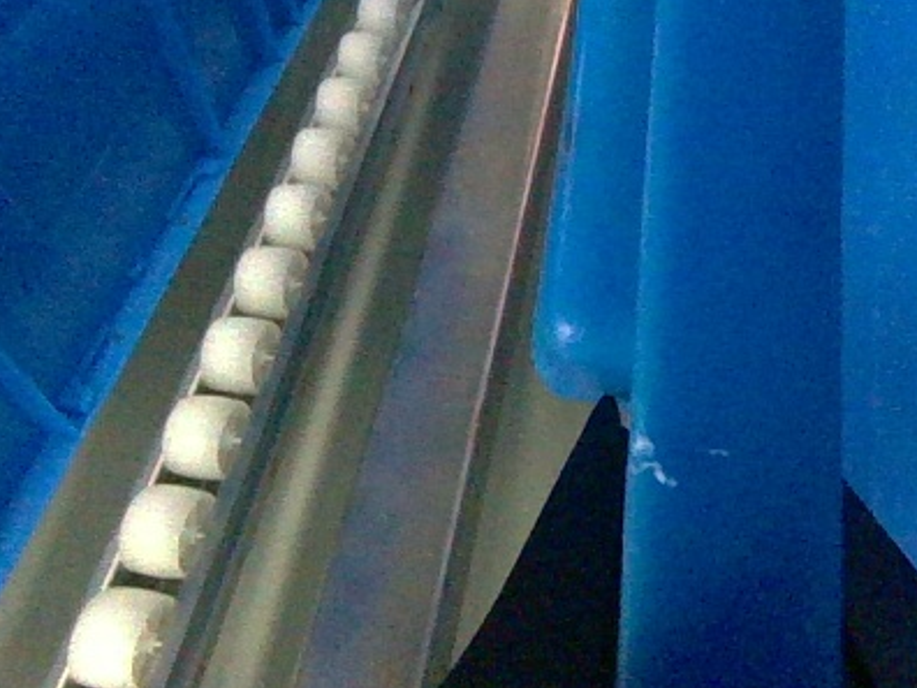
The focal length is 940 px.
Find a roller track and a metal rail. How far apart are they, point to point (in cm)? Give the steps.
Roller track: pixel (274, 279), depth ≈ 38.2 cm
Metal rail: pixel (508, 223), depth ≈ 35.3 cm
Offset in the image plane ≈ 10.1 cm
Depth offset = 38.2 − 35.3 = 2.9 cm
Straight-line distance = √(offset in the image plane² + depth offset²) = √(10.1² + 2.9²) = 10.5 cm
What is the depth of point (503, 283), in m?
0.34
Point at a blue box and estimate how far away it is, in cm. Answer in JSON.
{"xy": [45, 59], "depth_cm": 29.9}
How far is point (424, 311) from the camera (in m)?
0.33
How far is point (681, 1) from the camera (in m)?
0.07
